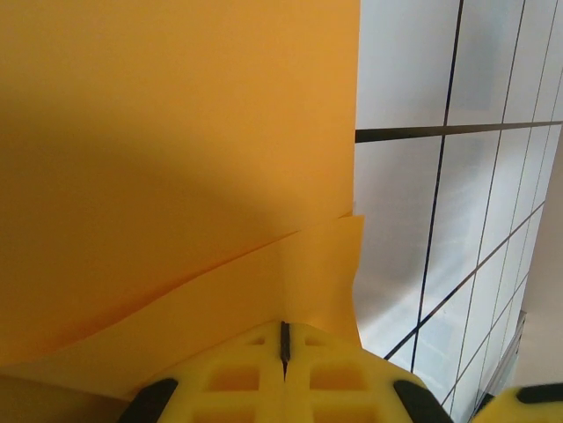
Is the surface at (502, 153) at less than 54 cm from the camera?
yep
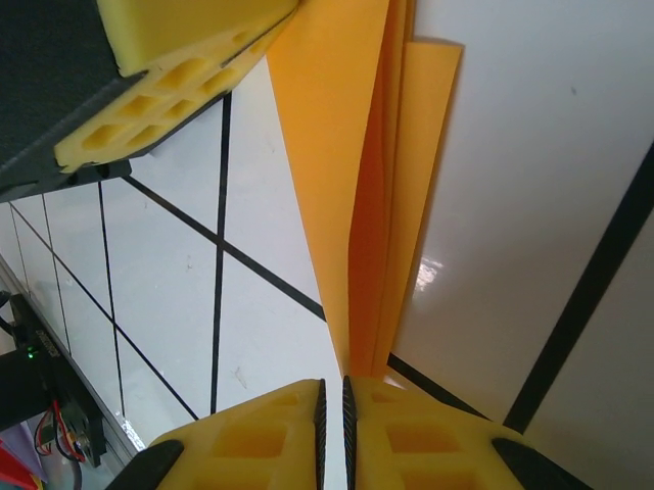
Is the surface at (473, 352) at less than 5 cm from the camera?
nope
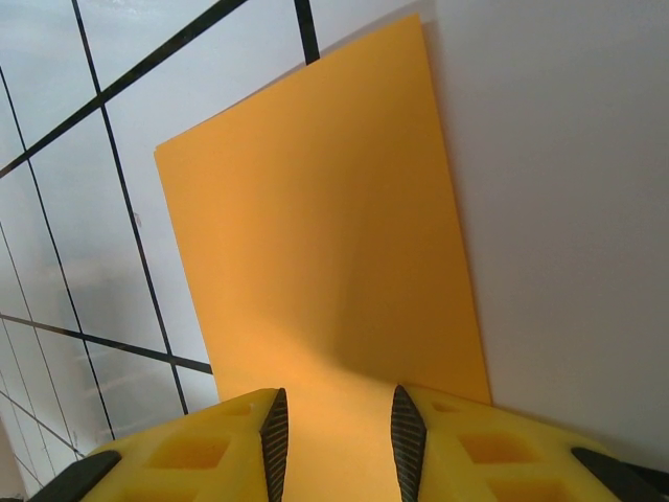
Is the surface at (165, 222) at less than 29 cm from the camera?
yep
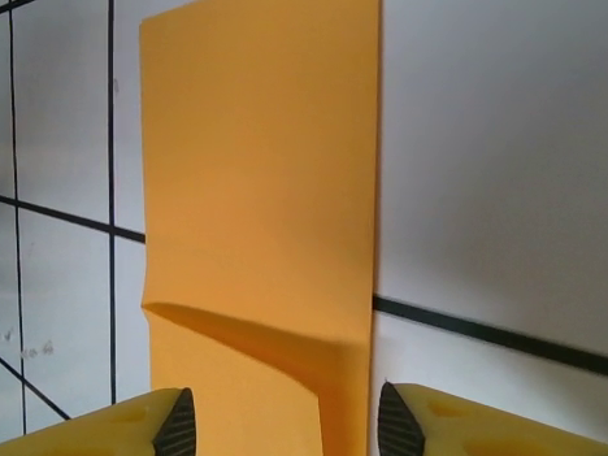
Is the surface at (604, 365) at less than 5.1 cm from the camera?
nope
